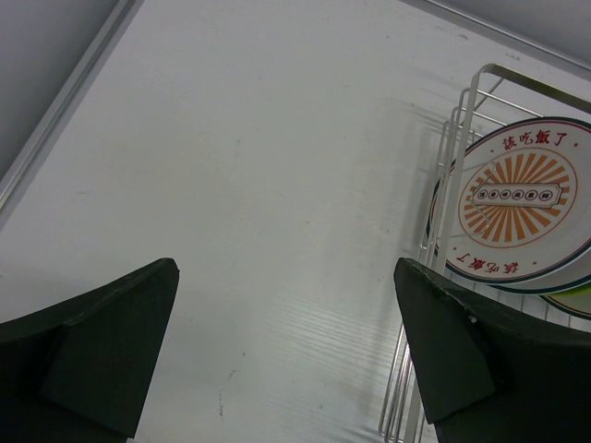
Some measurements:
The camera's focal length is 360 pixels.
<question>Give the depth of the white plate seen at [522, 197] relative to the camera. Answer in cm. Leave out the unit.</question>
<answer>33.9</answer>
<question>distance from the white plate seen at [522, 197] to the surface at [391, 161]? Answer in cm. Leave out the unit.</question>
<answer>15.0</answer>
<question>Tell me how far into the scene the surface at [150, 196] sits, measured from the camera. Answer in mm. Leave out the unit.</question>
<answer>381</answer>
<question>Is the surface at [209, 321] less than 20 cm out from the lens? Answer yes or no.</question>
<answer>no</answer>
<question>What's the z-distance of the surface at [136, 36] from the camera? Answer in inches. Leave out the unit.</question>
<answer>17.0</answer>
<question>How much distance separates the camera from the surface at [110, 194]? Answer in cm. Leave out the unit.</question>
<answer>37.5</answer>
